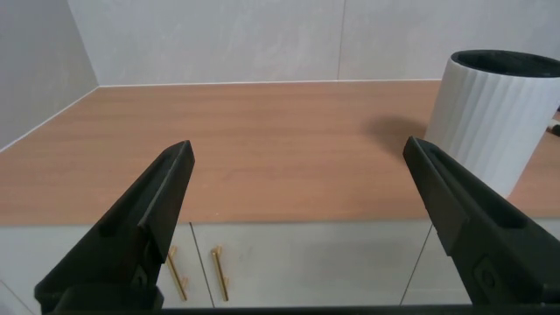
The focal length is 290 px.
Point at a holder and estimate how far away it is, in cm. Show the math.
Location: (494, 114)
Endpoints: (442, 80), (542, 135)
Size in pixels = sqrt((542 - 442)**2 + (135 - 80)**2) = 114 px
Physical size ~ 15.2 cm
Depth = focal length * physical size / size in pixels = 290 * 15.2 / 114 = 38.7 cm
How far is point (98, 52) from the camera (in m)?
0.854
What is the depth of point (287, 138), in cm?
62.0
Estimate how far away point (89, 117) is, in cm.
72.7
